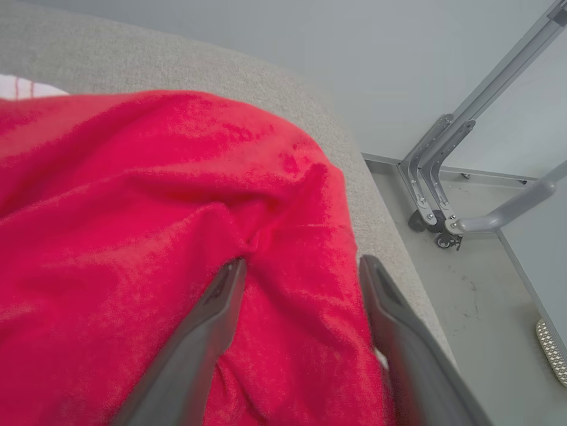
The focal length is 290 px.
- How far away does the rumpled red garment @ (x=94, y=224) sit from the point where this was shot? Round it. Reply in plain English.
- It's roughly 4 inches from the lens.
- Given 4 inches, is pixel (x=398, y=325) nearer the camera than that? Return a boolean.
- True
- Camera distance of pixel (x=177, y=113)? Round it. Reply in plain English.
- 4 inches or so.
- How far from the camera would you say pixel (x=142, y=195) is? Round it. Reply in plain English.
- 4 inches, roughly.
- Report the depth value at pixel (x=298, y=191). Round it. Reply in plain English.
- Looks like 4 inches.
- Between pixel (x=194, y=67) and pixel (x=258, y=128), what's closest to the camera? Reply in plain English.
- Pixel (x=258, y=128) is in front.
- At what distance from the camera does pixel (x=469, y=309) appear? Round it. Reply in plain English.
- I'd say 26 inches.
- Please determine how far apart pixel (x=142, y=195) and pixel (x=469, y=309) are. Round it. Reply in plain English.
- I'd say 31 inches.
